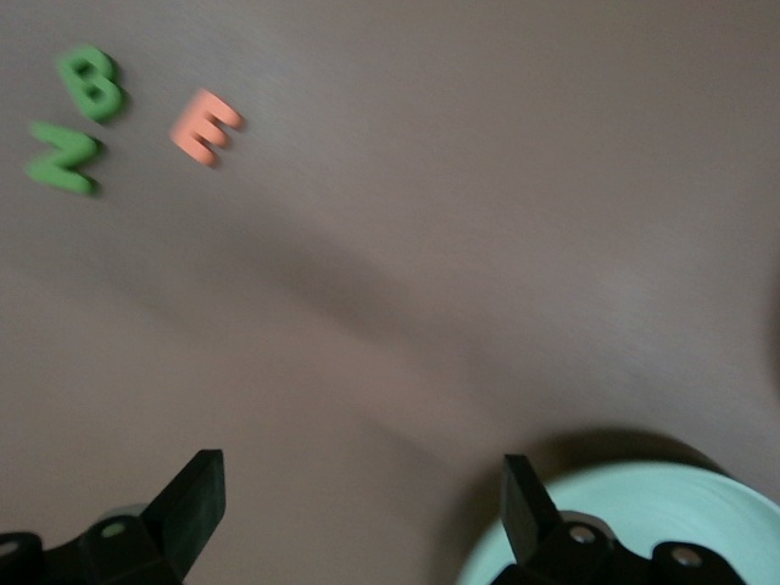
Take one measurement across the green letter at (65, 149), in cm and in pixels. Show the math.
Physical span ≈ 3.0 cm
Opposite edges: (56, 186), (70, 130)
Apparent span = sqrt((70 - 56)^2 + (186 - 130)^2) = 58 px
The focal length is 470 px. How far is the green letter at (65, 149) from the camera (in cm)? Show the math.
Distance = focal length * physical span / apparent span = 470 * 3.0 / 58 = 24.3 cm
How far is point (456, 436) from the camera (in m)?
0.26
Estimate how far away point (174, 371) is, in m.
0.26
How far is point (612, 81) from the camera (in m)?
0.23
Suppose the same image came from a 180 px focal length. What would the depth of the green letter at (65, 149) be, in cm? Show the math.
Distance = focal length * physical span / apparent span = 180 * 3.0 / 58 = 9.3 cm
